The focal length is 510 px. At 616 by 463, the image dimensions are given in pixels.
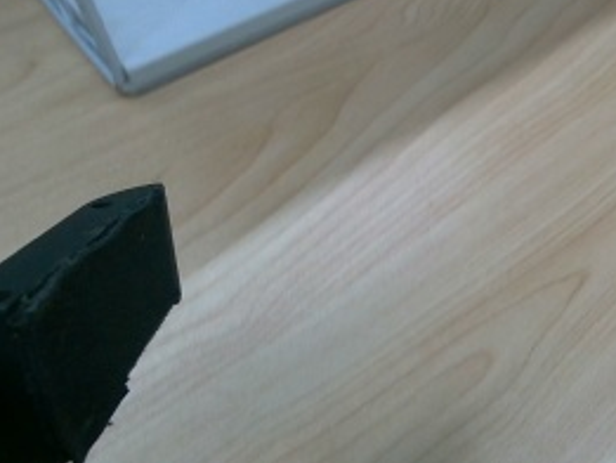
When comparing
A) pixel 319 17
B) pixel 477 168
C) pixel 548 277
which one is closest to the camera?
pixel 548 277

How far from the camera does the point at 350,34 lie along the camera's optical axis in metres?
0.253

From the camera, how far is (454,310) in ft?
0.560

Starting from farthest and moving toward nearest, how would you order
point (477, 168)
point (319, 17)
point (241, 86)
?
point (319, 17), point (241, 86), point (477, 168)

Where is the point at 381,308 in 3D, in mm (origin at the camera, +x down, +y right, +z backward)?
(26, 25, -174)

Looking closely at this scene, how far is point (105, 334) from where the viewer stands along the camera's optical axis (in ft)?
0.240

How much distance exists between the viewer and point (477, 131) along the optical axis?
21.3 centimetres

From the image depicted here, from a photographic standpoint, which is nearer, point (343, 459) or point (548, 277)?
point (343, 459)

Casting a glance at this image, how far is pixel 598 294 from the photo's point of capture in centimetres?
16.9

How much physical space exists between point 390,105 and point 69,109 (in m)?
0.139

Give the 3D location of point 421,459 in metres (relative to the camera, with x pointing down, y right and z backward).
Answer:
(0.066, 0.033, -0.147)

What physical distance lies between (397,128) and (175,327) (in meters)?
0.118

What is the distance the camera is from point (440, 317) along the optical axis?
17.0cm

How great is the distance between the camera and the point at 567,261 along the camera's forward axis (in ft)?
0.579

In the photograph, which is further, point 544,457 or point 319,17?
point 319,17

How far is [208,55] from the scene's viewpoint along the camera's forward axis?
24.3cm

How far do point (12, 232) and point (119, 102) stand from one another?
71 millimetres

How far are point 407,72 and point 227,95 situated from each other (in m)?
0.083

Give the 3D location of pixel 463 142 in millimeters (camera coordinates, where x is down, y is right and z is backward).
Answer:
(-38, 66, -210)

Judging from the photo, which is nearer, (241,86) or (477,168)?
(477,168)

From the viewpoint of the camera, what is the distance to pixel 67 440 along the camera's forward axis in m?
0.066

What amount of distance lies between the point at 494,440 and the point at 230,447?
78 mm

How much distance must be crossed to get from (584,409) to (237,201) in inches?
5.53
